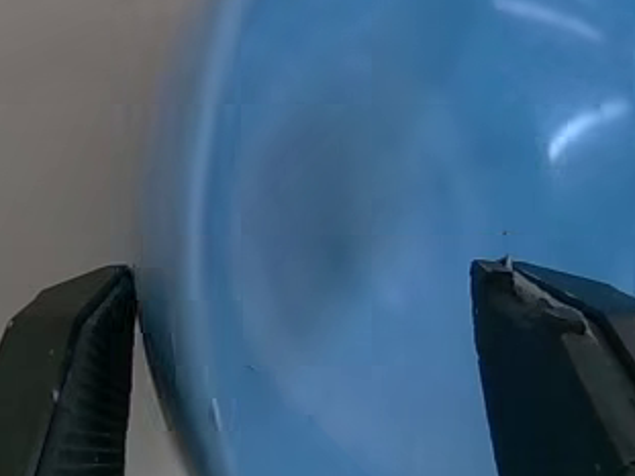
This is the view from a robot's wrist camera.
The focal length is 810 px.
Q1. Let me check the distance from the point at [499, 154] to the blue bowl at pixel [509, 182]. (Unit: mm)
A1. 6

Q2. Is the point at [568, 201] less than 200 millimetres from the camera?
A2. Yes

Q3. Estimate, in the real 3D scene, the distance from the point at [515, 148] to the point at [603, 450]. (Unit: mm)
A3. 97

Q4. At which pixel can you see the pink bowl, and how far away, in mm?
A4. Pink bowl not visible

